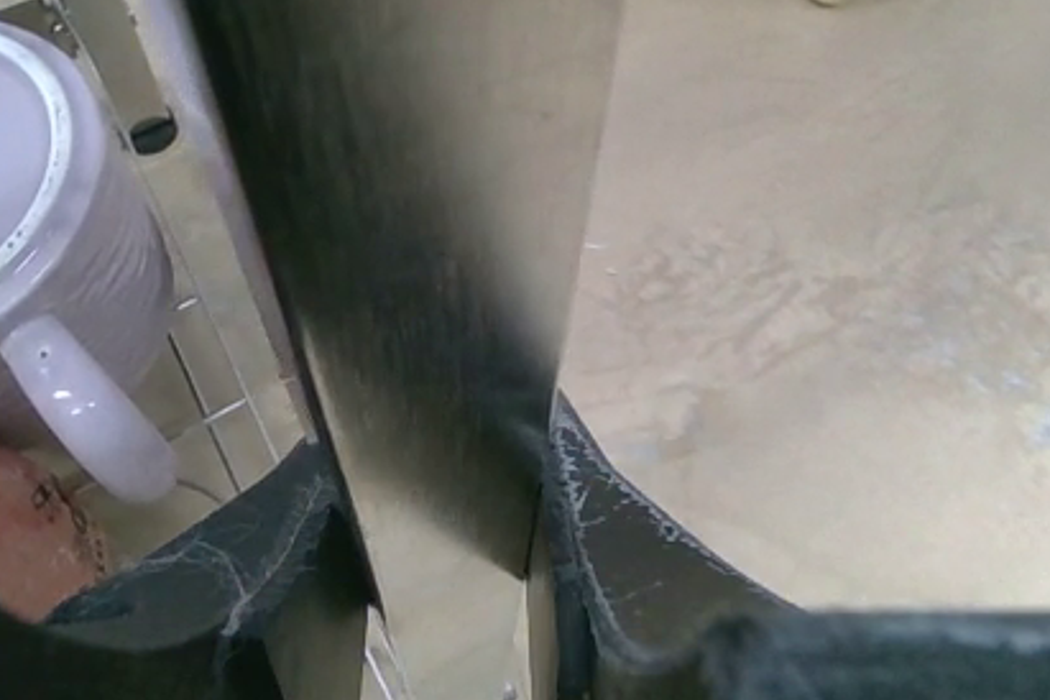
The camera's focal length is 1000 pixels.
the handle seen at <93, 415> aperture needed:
17 millimeters
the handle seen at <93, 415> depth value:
220 millimeters
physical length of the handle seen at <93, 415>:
51 millimeters
